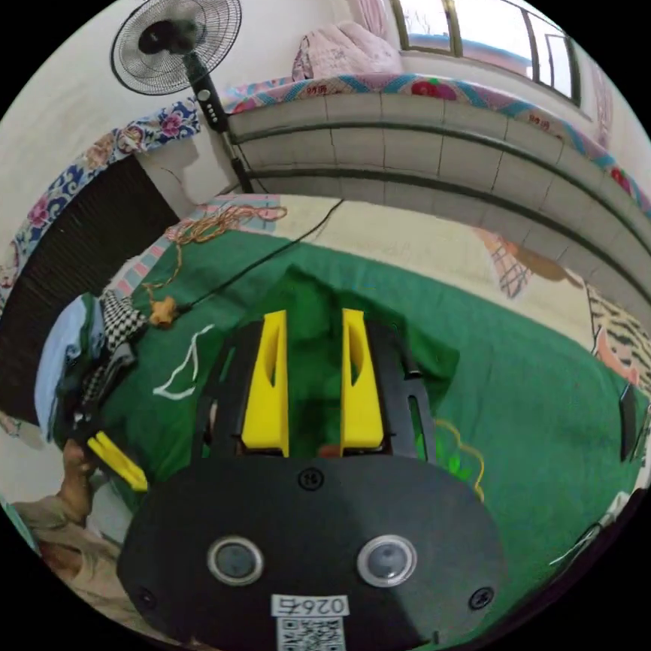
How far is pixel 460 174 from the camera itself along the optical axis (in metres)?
0.706

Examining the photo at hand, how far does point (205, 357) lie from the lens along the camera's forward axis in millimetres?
412

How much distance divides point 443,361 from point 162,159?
1.452m

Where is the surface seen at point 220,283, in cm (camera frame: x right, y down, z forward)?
(-29.0, -11.5, 53.3)

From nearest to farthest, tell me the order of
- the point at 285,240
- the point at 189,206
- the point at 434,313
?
the point at 434,313 → the point at 285,240 → the point at 189,206

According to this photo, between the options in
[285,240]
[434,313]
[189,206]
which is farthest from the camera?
[189,206]

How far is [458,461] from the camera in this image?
0.267 metres

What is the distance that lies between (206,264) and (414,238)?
619mm

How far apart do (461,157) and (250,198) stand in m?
0.957

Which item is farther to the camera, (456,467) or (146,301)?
(146,301)

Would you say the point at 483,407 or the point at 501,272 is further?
the point at 501,272

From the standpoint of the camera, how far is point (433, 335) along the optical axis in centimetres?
36.9

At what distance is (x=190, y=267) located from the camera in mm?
595

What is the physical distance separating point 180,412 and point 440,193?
4.158ft

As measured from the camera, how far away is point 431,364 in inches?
13.04

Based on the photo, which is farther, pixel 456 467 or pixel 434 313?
pixel 434 313

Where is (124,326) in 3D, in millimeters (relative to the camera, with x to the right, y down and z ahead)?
(-585, 10, 442)

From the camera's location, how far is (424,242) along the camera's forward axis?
1.628 ft

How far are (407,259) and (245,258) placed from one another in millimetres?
432

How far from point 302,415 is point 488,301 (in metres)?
0.446

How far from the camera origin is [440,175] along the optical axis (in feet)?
2.508

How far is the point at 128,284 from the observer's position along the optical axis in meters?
0.638

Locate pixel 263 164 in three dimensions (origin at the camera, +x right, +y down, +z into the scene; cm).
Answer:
(-39.2, -104.3, 108.9)
